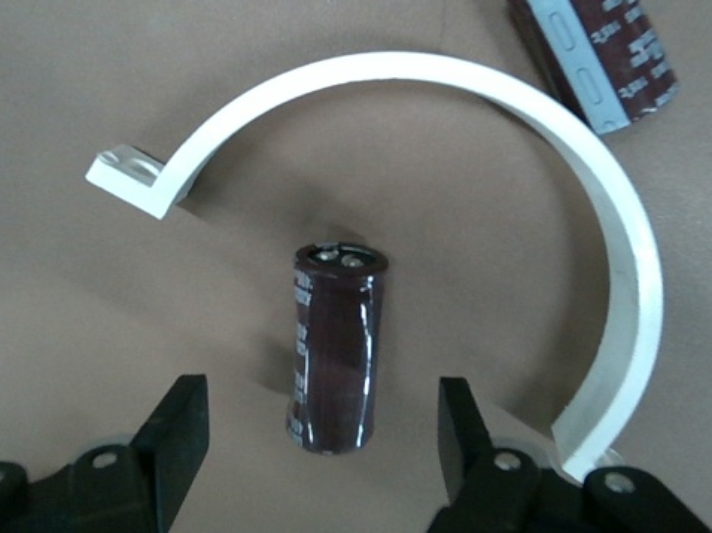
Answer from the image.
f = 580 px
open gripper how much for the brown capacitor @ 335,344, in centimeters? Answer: 2.4 centimeters, roughly.
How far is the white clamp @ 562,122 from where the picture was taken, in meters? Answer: Around 0.160 meters.
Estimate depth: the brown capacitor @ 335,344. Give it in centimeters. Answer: Its depth is about 16.7 centimeters.
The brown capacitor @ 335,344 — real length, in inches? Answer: It's about 2.6 inches long.
